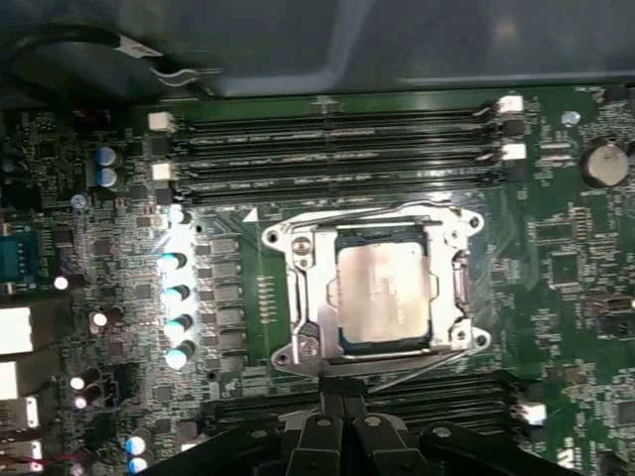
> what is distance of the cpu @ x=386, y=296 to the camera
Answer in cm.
17.7 cm.
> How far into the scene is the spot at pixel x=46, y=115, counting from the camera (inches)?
6.8 in.
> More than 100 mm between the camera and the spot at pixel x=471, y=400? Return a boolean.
True
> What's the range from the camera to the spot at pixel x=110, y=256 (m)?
0.174 m.
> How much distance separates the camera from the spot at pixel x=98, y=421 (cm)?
17.2 cm.
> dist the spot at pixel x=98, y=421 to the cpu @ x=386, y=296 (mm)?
139 mm.
